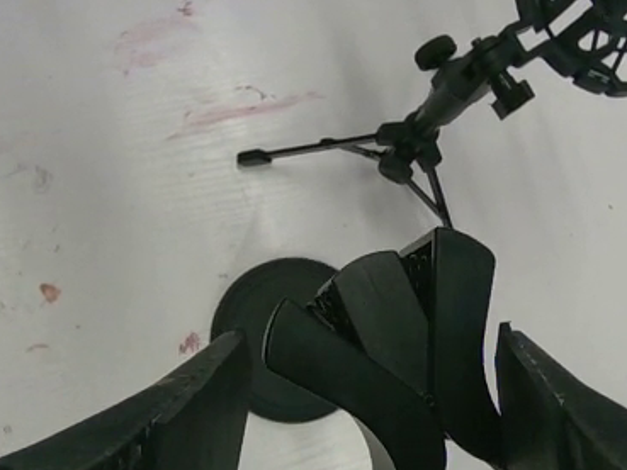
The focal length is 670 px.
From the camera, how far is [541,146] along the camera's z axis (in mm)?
500

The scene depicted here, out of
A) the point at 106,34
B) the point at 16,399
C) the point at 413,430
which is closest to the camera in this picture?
the point at 413,430

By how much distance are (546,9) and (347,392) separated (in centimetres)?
24.8

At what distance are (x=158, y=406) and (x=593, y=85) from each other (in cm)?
27.7

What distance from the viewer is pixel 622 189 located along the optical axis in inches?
19.85

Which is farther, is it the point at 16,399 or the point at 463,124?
the point at 463,124

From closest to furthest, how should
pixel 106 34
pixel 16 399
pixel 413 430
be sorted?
pixel 413 430 → pixel 16 399 → pixel 106 34

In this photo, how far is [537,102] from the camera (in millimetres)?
504

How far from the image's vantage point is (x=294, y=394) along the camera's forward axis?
0.444 metres

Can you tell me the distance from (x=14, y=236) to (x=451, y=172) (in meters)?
0.295

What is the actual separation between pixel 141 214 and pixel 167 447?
0.372 m

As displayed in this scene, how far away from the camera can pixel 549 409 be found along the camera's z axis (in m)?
0.092

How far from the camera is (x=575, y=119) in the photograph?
507mm

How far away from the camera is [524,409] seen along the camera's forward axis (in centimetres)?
11.1

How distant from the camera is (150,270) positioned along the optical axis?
1.480ft

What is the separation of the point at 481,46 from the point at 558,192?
0.799 ft

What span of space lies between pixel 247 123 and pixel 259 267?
101 mm

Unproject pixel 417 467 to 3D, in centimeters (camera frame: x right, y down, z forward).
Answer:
(2.1, 4.7, 13.3)

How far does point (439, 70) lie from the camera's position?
332 mm

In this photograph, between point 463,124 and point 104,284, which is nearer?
point 104,284

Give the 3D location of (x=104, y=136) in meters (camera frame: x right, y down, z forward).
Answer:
(-0.135, -0.064, 0.459)

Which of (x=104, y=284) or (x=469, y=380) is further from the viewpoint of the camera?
(x=104, y=284)

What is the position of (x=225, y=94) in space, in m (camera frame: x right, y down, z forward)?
(-0.059, -0.097, 0.474)
